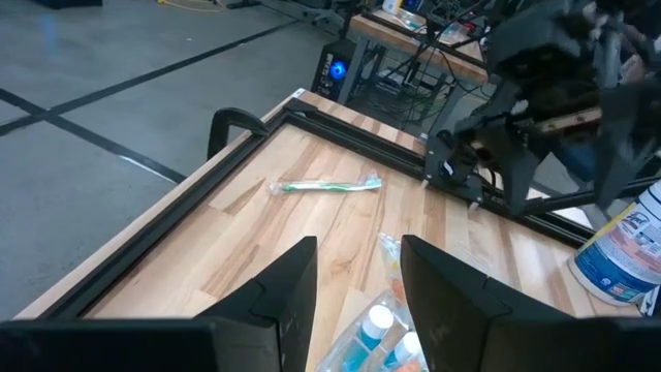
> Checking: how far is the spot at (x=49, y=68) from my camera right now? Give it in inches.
79.5
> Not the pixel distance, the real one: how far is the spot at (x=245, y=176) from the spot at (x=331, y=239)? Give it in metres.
0.172
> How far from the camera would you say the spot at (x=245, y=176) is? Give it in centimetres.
53.2
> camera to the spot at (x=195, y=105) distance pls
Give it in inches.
86.8
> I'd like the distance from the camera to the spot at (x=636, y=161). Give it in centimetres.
21.6
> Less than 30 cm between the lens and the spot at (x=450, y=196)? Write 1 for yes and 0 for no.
0
